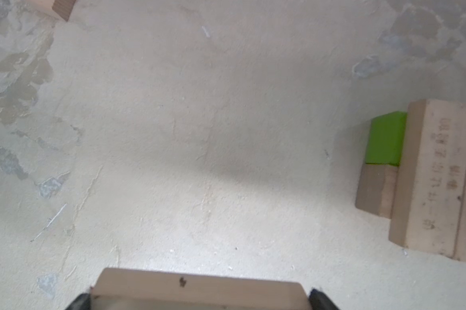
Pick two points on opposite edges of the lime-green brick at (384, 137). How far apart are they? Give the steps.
Real span ~ 3.0 cm
Edge pixels: (381, 163), (389, 112)
Span in pixels = sqrt((389 - 381)**2 + (163 - 112)**2) = 52 px
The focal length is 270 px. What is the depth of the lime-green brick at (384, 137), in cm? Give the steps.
Depth = focal length * real span / span in pixels = 270 * 3.0 / 52 = 15.6 cm
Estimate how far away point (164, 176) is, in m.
0.200
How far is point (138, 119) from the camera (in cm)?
20.2
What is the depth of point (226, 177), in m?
0.195
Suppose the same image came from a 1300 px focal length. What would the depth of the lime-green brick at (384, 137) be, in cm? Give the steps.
Depth = focal length * real span / span in pixels = 1300 * 3.0 / 52 = 75.0 cm
